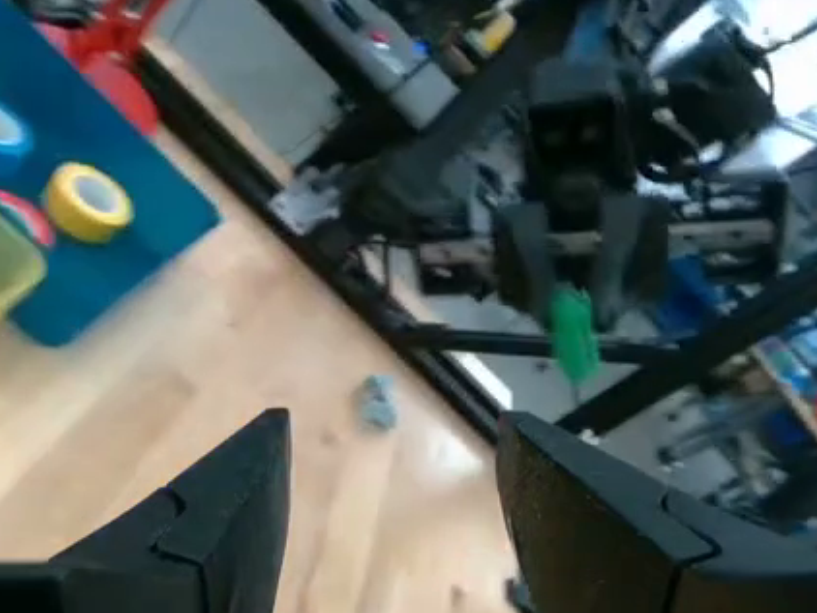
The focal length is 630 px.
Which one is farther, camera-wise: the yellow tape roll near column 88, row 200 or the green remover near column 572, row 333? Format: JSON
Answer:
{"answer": "yellow tape roll"}
